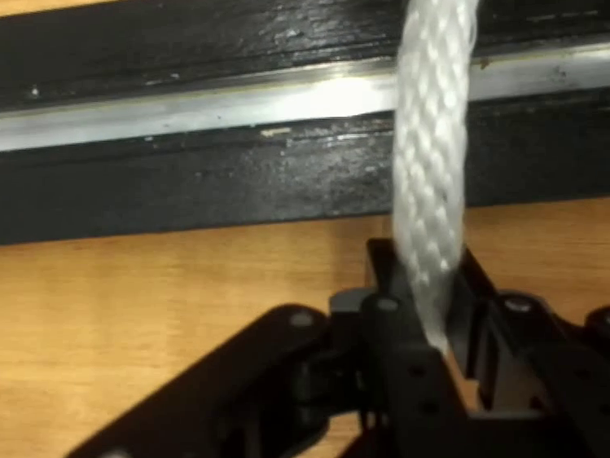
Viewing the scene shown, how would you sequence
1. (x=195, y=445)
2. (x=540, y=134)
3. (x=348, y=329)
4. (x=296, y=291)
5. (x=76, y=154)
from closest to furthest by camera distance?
(x=195, y=445)
(x=348, y=329)
(x=540, y=134)
(x=76, y=154)
(x=296, y=291)

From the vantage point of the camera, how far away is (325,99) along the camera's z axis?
162 millimetres

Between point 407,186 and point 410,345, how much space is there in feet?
0.170

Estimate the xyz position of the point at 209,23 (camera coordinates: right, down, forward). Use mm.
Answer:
(-27, -58, 167)

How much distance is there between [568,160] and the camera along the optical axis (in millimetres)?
150

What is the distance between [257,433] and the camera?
0.109 m

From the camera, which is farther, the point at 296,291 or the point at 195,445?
the point at 296,291

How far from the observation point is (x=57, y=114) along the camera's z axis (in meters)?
0.178

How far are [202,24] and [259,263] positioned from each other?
0.088 m

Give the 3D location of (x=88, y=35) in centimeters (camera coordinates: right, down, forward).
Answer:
(-6.3, -5.6, 17.3)

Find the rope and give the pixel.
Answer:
[436,85]

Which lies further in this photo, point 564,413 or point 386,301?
point 386,301

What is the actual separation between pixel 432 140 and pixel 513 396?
0.060m

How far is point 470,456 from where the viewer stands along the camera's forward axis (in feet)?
0.250

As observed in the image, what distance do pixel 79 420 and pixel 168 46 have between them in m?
0.146

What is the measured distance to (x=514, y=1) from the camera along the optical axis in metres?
0.154

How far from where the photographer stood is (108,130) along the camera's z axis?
177mm

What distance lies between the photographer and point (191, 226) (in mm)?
166
